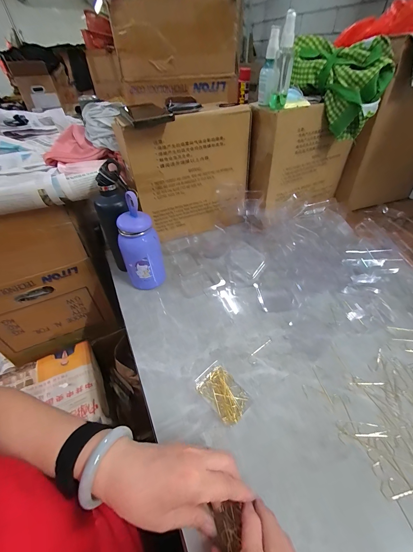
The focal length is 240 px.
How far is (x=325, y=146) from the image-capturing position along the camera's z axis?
23.31 inches

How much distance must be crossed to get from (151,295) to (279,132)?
435mm

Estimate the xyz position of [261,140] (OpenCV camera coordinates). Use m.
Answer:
(0.125, -0.306, 0.540)

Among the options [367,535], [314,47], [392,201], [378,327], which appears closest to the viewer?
[367,535]

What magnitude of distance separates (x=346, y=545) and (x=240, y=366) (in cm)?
20.4

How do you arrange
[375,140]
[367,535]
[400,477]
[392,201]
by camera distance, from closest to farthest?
[367,535] → [400,477] → [375,140] → [392,201]

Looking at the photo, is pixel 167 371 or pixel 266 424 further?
pixel 167 371

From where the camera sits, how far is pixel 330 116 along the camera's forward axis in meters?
0.524

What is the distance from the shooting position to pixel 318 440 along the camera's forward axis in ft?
0.977

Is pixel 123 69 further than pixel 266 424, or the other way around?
pixel 123 69

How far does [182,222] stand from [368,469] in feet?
1.855

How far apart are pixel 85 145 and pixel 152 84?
0.261m

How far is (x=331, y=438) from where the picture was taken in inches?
11.80

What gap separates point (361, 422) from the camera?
31.0 cm

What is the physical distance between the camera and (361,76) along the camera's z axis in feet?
1.535

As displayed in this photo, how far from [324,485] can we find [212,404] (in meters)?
0.151

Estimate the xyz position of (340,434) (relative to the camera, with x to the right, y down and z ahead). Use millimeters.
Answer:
(170, 201, 303)

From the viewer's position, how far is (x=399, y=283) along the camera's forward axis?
0.463 m

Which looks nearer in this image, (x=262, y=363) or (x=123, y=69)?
(x=262, y=363)

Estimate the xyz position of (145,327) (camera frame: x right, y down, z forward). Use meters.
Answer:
(-0.112, 0.094, 0.439)

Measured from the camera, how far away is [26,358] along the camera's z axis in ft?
2.426

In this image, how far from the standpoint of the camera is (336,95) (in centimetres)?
50.1

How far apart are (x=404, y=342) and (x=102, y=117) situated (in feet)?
2.586
